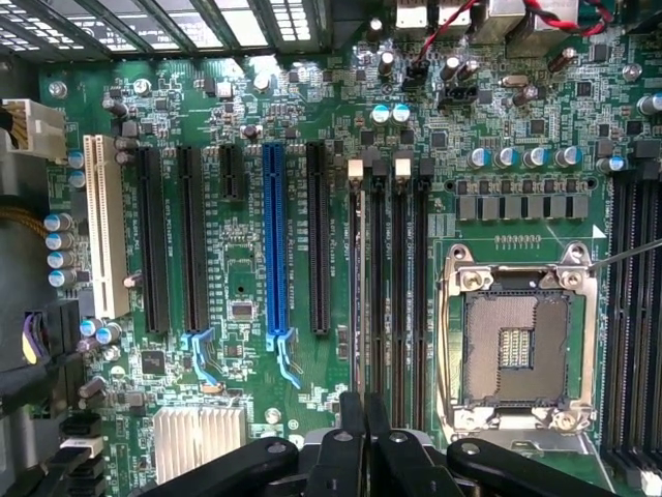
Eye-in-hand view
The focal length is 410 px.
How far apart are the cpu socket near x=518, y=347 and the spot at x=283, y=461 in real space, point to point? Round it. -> Around 0.15 m
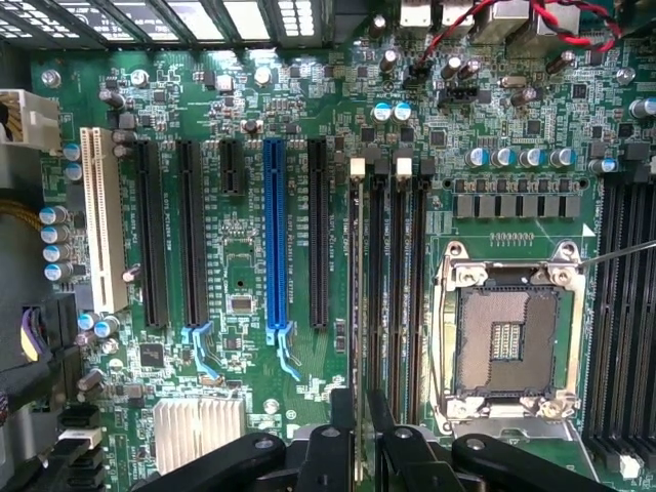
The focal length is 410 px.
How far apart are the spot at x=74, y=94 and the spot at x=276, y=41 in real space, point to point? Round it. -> Around 0.10 m
